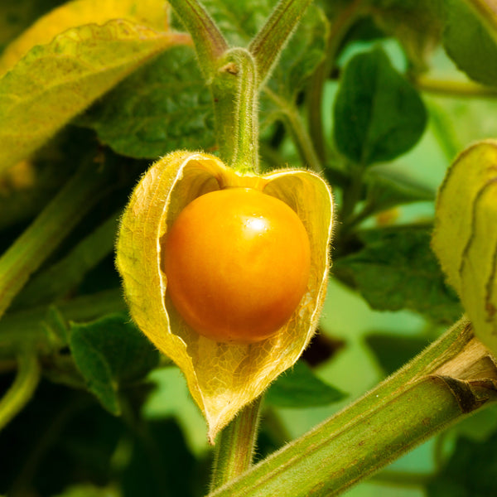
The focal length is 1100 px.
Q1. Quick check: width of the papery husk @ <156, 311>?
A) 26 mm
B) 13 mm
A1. A

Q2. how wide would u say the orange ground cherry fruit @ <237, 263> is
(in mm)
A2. 19 mm.

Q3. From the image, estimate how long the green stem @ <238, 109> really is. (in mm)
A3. 17 mm.

